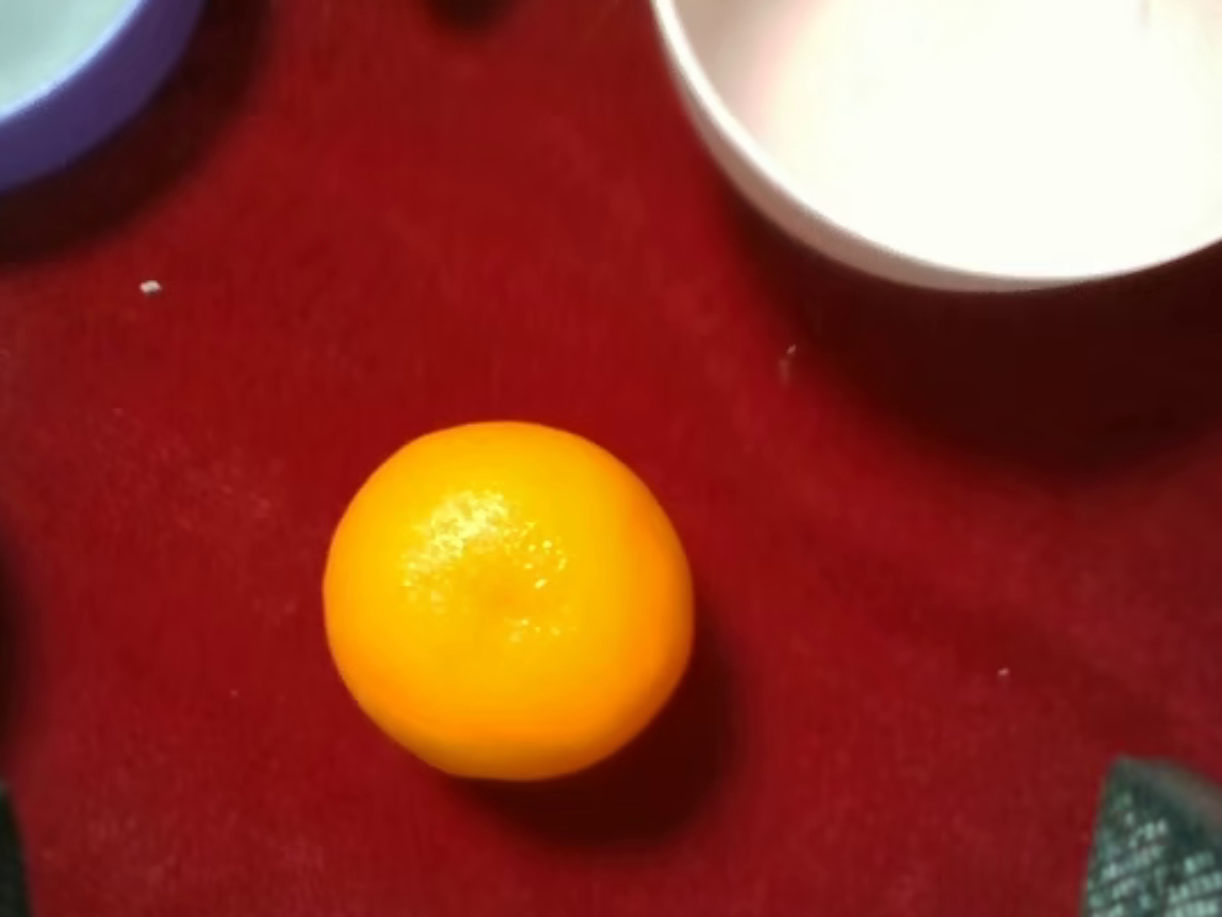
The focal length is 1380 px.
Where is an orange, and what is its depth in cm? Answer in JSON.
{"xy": [509, 598], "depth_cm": 26.0}
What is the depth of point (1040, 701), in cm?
32.7
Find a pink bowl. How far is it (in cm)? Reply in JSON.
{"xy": [938, 131], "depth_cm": 34.3}
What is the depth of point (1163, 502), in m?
0.33
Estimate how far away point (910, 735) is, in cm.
32.6
